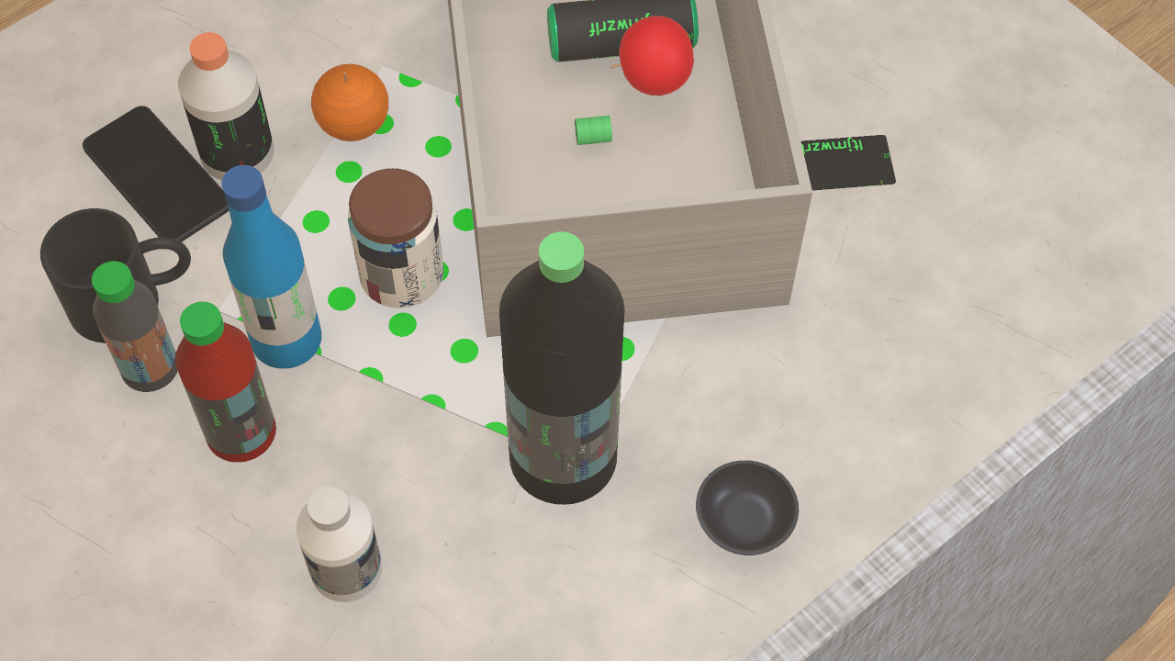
the jar @ <396, 238> camera distance (metres): 1.42
the surface at <509, 247> depth estimate (metres): 1.38
the bottle @ <224, 385> distance from viewpoint (metres): 1.33
